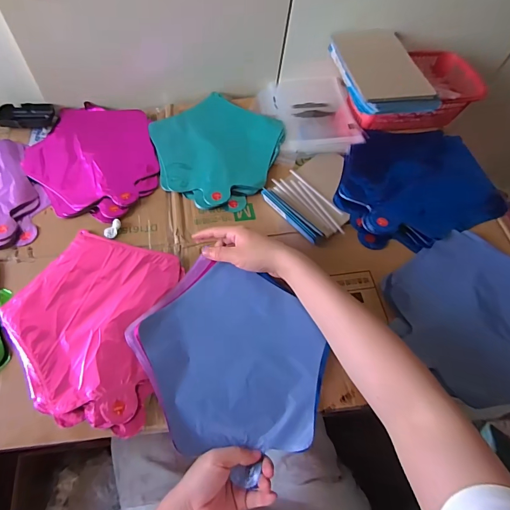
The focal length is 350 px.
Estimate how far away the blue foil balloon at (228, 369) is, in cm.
45.0
